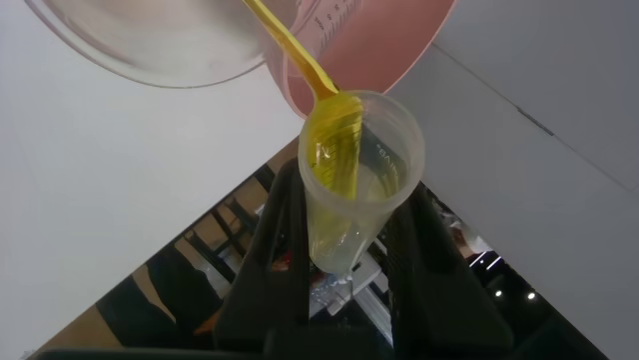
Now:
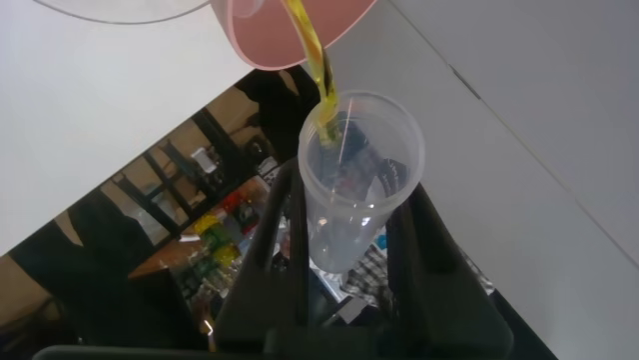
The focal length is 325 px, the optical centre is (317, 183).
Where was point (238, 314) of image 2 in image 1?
on the gripper
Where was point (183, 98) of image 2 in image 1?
[246, 156]
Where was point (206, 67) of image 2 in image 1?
[266, 127]
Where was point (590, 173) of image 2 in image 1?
out of view
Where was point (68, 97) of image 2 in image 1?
[148, 161]
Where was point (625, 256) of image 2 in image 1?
out of view
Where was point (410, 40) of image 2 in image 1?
[466, 84]
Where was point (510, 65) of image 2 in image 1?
[585, 96]
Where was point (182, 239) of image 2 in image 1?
hidden
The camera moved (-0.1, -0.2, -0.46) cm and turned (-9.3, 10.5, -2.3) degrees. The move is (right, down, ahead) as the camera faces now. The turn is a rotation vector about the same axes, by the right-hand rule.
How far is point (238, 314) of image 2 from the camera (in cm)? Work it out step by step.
In image 1: it moves with the camera, so can't triangulate
Depth ≈ 7.3 cm
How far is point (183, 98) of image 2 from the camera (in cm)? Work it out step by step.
In image 1: (246, 156)
Lens distortion: small
Corrected for the turn = (246, 156) rotated by (9.3, -10.5, 2.3) degrees = (179, 94)
Shift in x = 179 - 183 = -4 px, too small to triangulate
Depth ≈ 31.4 cm
